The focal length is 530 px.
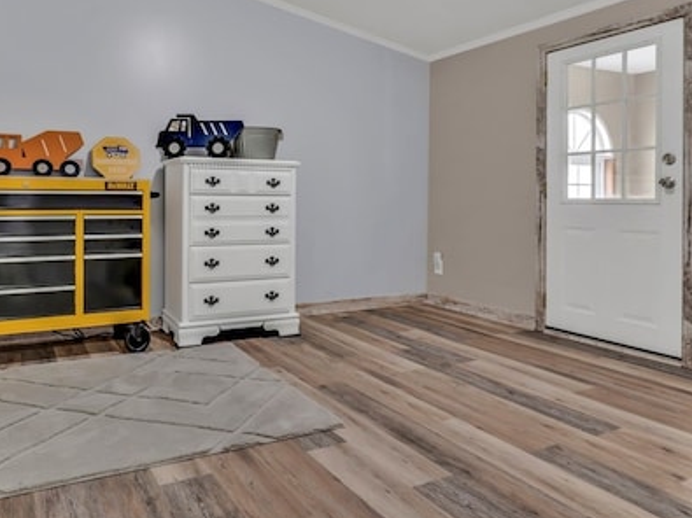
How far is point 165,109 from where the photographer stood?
10.1 feet

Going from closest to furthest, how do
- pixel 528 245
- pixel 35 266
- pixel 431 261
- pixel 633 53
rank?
pixel 35 266
pixel 633 53
pixel 528 245
pixel 431 261

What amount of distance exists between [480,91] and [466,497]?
298 cm

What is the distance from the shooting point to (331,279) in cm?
383

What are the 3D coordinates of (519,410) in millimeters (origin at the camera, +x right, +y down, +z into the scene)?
(627, 557, 2119)

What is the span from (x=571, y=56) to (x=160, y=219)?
2625mm

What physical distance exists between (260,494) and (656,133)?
264 centimetres

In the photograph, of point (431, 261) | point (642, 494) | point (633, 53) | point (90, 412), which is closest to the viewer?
point (642, 494)

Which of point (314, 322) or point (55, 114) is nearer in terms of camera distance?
point (55, 114)

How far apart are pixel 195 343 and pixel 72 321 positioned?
64 cm

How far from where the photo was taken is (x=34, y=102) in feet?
8.80

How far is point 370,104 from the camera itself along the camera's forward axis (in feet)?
12.9

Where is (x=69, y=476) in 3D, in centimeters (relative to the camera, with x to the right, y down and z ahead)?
(-77, 60, 141)

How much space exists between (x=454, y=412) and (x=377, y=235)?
6.90 ft

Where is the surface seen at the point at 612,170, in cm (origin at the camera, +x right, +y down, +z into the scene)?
(144, -50, 312)

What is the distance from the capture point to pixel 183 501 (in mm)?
1361

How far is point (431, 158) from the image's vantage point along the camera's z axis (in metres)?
4.20

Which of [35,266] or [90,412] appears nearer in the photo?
[90,412]

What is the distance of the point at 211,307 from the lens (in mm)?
2843

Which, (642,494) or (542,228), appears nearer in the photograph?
(642,494)

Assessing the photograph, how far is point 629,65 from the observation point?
300cm

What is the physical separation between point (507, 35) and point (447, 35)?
15.7 inches

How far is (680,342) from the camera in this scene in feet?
9.37
